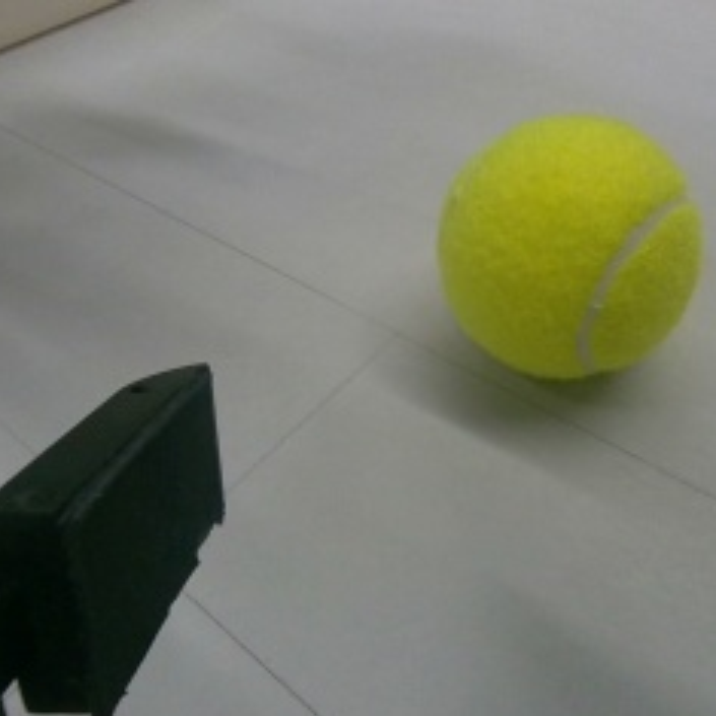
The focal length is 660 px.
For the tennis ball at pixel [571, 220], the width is six centimetres.
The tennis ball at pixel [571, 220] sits fourteen centimetres from the camera.
